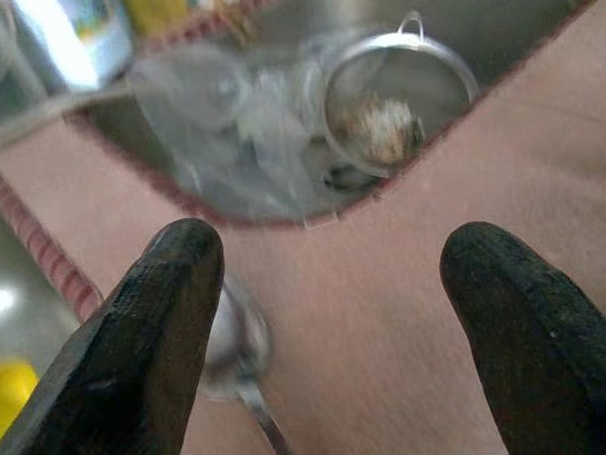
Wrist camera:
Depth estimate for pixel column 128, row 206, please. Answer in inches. 11.1in, roughly.
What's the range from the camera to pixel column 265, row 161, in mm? Somewhere near 483mm.
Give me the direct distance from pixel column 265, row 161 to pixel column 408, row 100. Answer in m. Roughly 0.189m.
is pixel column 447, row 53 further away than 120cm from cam No.
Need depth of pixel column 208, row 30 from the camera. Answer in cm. Around 48.4cm.
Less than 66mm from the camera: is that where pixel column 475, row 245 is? No.
